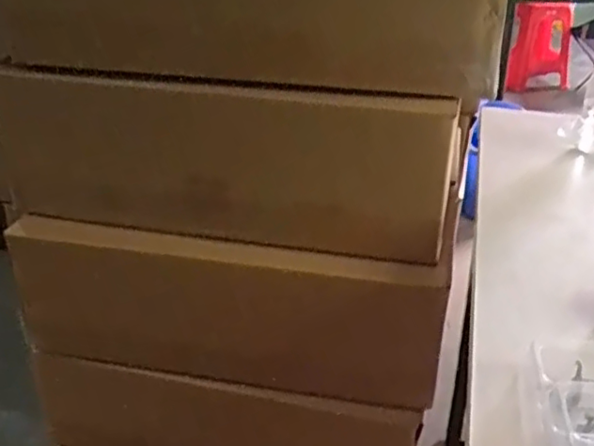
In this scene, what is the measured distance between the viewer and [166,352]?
39.85 inches

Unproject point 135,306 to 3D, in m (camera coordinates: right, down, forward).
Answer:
(-0.245, 0.127, 0.980)

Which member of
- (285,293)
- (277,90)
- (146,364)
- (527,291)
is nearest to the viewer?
(527,291)

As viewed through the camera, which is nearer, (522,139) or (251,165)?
(251,165)

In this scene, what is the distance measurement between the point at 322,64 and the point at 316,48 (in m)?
0.05

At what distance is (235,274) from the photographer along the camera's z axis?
899mm

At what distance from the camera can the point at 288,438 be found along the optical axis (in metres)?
1.12

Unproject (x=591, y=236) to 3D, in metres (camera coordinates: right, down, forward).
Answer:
(0.358, 0.017, 0.744)

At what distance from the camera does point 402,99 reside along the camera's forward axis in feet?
2.44

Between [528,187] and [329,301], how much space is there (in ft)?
1.05

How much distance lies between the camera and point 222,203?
0.92 meters

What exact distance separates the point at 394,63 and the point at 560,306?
404 mm

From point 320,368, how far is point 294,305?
115 millimetres

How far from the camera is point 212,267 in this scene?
90.1cm

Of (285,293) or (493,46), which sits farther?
(285,293)

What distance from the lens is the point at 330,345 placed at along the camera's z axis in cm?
93.4

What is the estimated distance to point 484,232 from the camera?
740 mm

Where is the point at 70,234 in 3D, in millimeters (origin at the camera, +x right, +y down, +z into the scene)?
(-317, 16, 910)

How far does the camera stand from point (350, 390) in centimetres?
95.2

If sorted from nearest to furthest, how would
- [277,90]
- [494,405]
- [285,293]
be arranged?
[494,405] → [277,90] → [285,293]

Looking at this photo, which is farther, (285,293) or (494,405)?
(285,293)

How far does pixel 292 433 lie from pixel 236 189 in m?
0.47

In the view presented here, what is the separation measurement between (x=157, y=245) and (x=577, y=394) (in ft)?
1.97
